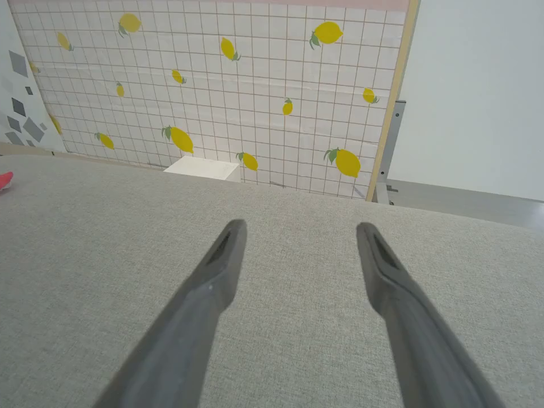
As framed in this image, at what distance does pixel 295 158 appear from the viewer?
37.05 inches

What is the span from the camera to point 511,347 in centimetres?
22.2

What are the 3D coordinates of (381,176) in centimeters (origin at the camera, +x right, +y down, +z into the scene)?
(42.7, -10.6, 105.9)

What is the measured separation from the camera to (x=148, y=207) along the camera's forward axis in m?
0.388

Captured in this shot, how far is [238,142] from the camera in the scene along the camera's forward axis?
973mm

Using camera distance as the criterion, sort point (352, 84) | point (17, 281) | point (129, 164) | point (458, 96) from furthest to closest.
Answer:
point (129, 164), point (458, 96), point (352, 84), point (17, 281)

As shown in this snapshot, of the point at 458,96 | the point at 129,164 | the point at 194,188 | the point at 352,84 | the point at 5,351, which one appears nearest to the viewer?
the point at 5,351

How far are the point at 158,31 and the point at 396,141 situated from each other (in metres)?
0.852

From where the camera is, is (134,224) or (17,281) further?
(134,224)

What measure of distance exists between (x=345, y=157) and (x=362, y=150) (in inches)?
2.31

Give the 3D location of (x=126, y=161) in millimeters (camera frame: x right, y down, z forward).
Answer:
(-584, -172, 1160)

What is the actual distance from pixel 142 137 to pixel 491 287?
1125 mm

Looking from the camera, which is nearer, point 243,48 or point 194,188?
point 194,188

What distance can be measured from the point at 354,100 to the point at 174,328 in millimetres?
834

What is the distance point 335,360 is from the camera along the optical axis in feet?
0.705

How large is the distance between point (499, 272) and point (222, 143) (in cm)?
86.7

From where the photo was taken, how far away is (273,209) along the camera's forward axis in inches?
15.44

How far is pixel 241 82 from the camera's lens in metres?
0.856

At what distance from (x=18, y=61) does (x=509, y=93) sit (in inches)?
66.82

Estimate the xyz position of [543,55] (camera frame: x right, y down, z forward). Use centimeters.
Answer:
(79.0, -43.4, 72.6)

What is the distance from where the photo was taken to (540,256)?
1.065 feet

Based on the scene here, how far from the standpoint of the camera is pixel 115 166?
0.520 metres

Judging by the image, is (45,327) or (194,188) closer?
(45,327)
